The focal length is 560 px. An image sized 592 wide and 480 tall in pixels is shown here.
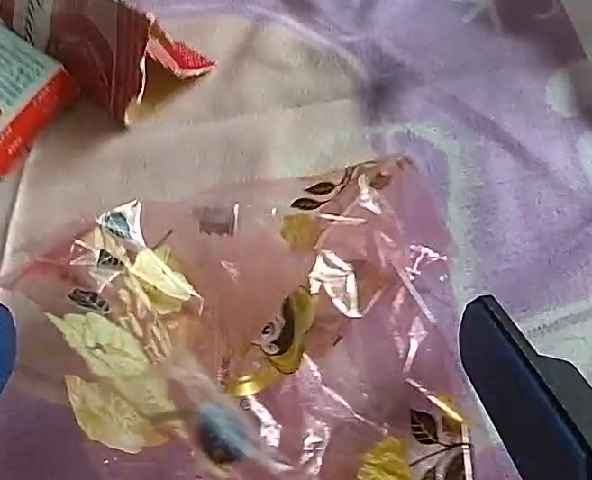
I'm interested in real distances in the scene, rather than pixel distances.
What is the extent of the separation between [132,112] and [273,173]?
0.187 feet

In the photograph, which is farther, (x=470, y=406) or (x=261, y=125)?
(x=261, y=125)

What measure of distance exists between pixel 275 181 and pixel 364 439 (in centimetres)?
9.0

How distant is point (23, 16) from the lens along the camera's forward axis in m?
0.199

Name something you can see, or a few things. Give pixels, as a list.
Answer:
- pink floral cellophane wrapper [263,363]

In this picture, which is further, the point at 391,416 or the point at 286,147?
the point at 286,147

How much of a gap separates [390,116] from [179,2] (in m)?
0.110

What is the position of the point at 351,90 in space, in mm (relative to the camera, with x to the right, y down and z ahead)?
(19, -48, 176)

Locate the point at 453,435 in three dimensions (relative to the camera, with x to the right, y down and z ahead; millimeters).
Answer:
(27, 34, 89)

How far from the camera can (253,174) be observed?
16.6cm

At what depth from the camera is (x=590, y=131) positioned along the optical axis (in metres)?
0.153

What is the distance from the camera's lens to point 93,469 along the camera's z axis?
0.416 ft

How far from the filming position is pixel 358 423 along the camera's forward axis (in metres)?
0.094

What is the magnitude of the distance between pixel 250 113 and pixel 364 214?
0.236ft

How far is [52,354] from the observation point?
144 millimetres

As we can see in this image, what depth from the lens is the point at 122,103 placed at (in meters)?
0.177

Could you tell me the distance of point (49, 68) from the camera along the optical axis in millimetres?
180

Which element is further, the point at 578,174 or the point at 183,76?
the point at 183,76
